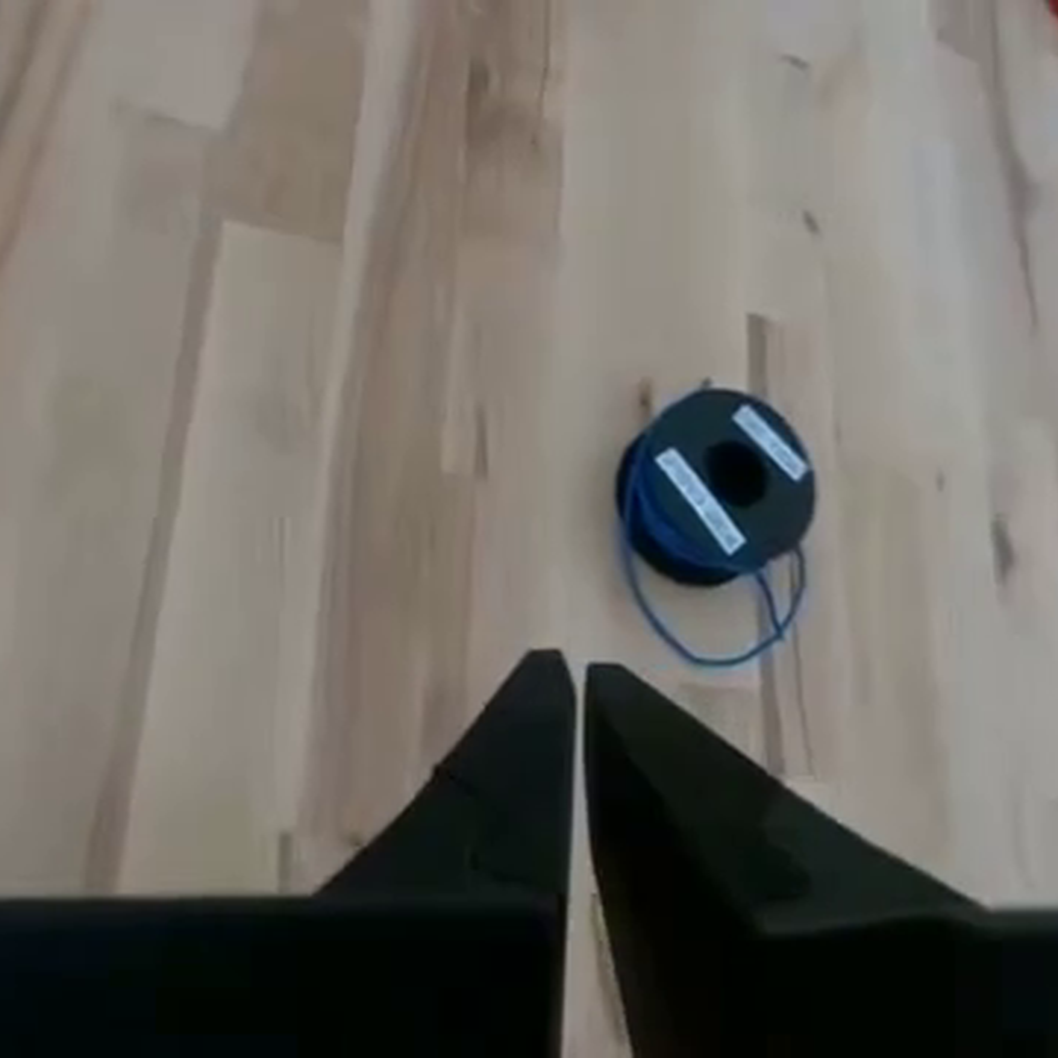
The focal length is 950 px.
Query: How wide does the hand have to open to take the small spool?
Result: 73 mm
